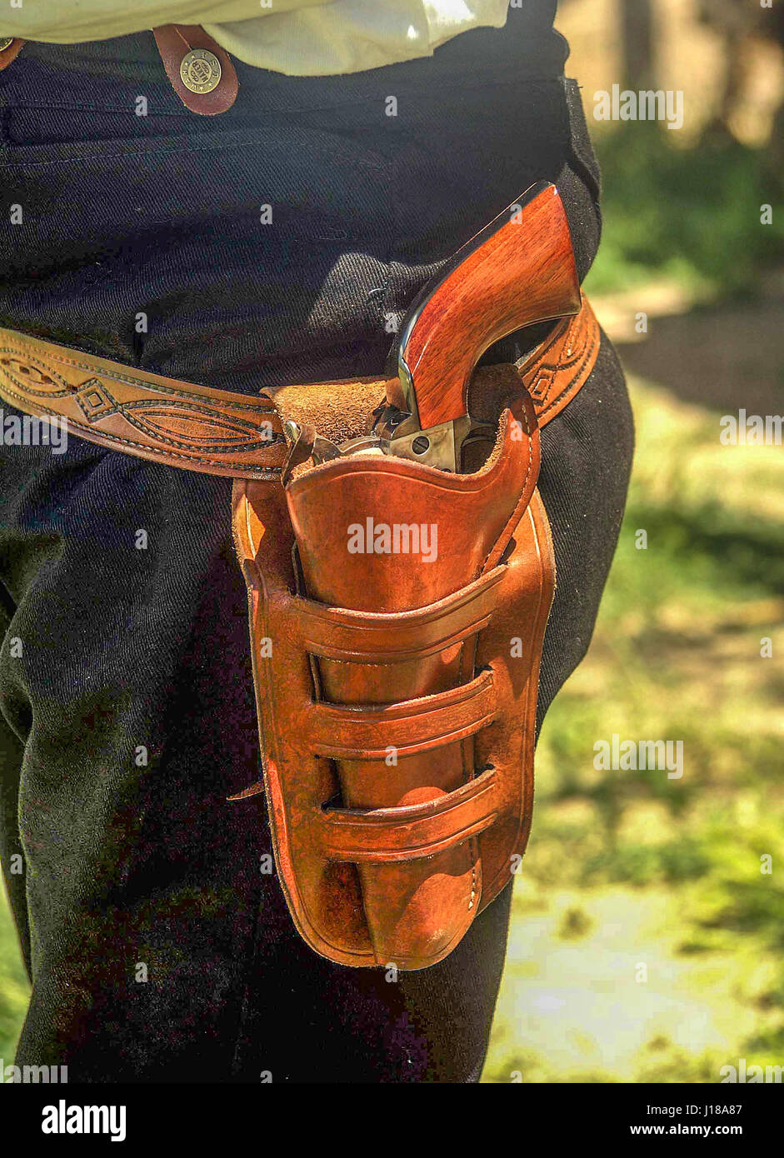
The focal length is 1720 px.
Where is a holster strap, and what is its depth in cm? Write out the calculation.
Position in the image: (403, 721)
Opposite edges: (311, 740), (493, 706)
Size in pixels = √((493 - 311)² + (740 - 706)²) = 185 px
Physical size ≈ 7.7 cm
Depth = focal length × physical size / size in pixels = 1720 × 7.7 / 185 = 71.6 cm
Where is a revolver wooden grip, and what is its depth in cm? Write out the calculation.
Position in the image: (486, 301)
Opposite edges: (401, 407), (561, 202)
Size in pixels = √((561 - 401)² + (407 - 202)²) = 260 px
Physical size ≈ 10.7 cm
Depth = focal length × physical size / size in pixels = 1720 × 10.7 / 260 = 70.8 cm
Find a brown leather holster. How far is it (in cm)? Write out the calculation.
Position in the image: (406, 676)
Opposite edges: (359, 962), (475, 374)
Size in pixels = √((475 - 359)² + (962 - 374)²) = 599 px
Physical size ≈ 25.0 cm
Depth = focal length × physical size / size in pixels = 1720 × 25.0 / 599 = 71.8 cm
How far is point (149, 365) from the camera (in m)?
0.720
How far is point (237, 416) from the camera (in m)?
0.712
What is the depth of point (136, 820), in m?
0.725
